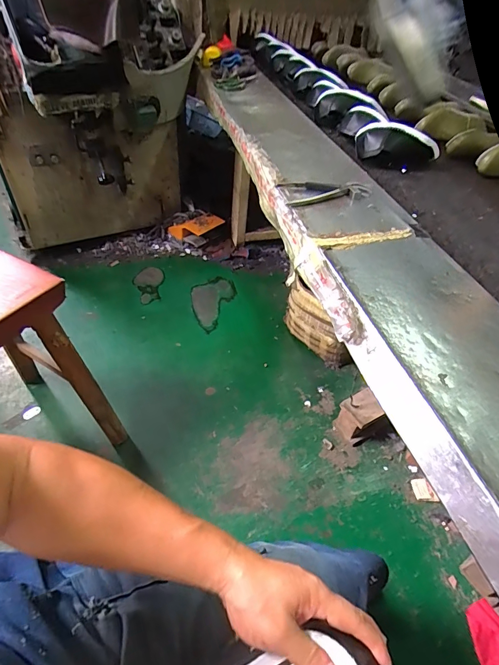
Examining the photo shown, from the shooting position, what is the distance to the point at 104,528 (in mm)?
326

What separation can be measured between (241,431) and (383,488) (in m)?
0.435

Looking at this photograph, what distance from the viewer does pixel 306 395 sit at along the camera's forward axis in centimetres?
129.8

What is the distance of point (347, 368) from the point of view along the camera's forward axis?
1.394 m

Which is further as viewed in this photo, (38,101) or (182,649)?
(38,101)

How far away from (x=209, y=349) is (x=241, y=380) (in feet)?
0.576

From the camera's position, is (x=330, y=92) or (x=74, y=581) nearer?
(x=74, y=581)

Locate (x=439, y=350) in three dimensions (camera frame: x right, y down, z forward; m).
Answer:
(0.251, 0.024, 0.512)

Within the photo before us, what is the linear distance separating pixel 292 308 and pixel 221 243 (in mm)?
606

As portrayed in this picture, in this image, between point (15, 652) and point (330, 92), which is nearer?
point (15, 652)

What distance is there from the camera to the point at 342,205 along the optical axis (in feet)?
2.591

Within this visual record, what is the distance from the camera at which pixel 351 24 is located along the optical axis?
2.018 meters

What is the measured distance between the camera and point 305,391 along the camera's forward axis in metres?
1.310

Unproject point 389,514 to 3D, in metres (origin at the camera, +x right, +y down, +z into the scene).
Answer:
(0.377, 0.492, 1.044)

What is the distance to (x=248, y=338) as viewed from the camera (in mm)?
1460

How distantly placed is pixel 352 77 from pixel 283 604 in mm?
2036

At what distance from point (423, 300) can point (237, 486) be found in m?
0.732

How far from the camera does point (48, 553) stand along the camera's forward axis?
1.082 feet

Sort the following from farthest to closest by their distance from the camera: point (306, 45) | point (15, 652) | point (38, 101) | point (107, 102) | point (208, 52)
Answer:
point (306, 45)
point (208, 52)
point (107, 102)
point (38, 101)
point (15, 652)

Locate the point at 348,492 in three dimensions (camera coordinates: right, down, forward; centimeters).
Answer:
(27.6, 44.8, 108.1)

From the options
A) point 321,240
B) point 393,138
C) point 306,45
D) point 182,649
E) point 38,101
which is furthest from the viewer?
point 306,45

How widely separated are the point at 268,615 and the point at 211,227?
66.27 inches

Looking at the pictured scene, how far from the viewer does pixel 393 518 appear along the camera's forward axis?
3.408 feet
